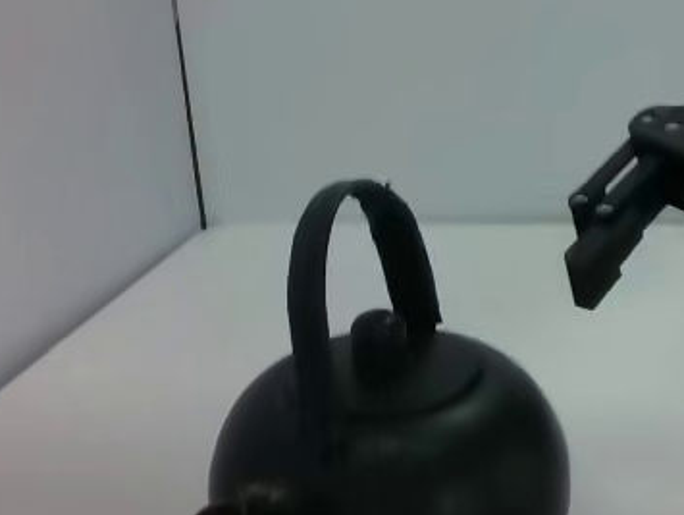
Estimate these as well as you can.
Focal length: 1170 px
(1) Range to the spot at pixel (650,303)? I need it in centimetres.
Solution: Roughly 69.1 cm from the viewpoint.
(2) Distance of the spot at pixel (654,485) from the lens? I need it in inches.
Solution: It's 20.0 in away.
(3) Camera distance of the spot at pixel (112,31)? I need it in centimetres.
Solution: 78.7 cm.
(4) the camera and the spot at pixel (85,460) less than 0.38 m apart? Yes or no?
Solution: No
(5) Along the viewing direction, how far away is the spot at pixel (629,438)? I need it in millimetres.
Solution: It's roughly 548 mm from the lens.
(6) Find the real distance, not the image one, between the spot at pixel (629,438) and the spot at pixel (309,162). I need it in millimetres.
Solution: Around 409 mm.
